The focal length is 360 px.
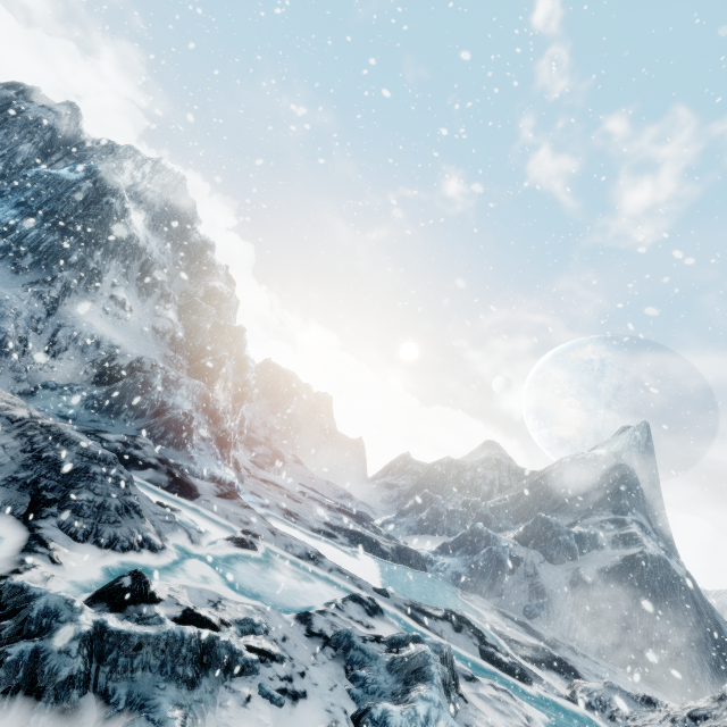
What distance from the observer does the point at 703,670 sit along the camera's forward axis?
27953mm

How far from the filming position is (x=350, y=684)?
7.32 m

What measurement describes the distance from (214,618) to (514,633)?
22.0m

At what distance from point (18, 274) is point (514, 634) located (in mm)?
39735

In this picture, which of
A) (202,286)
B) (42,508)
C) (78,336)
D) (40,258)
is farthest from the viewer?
(202,286)

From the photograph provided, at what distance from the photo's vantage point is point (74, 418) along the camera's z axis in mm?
19297

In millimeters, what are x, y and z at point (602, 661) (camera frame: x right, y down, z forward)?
(18152, 22635, 27594)

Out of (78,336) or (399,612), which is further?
(78,336)

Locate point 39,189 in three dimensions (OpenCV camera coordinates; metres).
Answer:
(-24.94, -13.41, 27.95)

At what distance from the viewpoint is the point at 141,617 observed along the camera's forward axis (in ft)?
18.9

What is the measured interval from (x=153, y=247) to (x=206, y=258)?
7635 millimetres

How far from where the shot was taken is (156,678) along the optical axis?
4910 millimetres

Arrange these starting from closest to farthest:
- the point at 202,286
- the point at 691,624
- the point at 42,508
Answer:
the point at 42,508 < the point at 691,624 < the point at 202,286

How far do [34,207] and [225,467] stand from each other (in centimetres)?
2455

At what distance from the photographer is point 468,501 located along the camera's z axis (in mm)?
55188

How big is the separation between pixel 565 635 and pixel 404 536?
1943 centimetres

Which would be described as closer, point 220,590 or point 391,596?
point 220,590

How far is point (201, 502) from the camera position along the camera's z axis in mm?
15961

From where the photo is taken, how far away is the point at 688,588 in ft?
111

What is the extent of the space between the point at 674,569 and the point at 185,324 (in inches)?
2161

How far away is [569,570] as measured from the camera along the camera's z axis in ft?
117

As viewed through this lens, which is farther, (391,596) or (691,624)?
(691,624)

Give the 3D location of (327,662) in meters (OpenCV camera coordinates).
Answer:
(-0.76, 6.35, 7.71)
